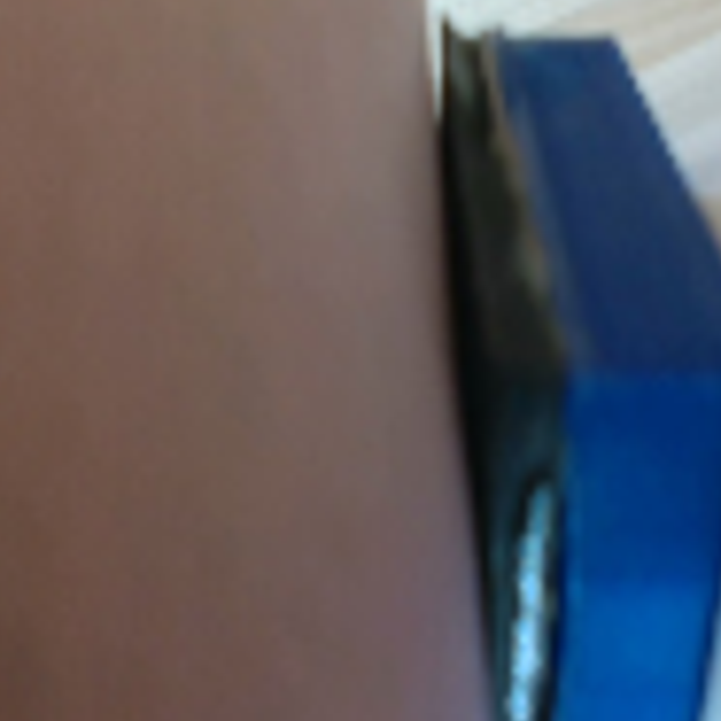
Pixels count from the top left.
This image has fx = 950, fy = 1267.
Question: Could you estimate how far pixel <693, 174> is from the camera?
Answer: About 0.452 m from the camera.

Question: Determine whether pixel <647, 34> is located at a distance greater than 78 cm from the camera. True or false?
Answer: false

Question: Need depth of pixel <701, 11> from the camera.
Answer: Pixel <701, 11> sits about 0.406 m away.

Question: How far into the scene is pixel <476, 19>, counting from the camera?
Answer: 0.394 m.

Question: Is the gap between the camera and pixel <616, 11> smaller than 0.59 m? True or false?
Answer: true

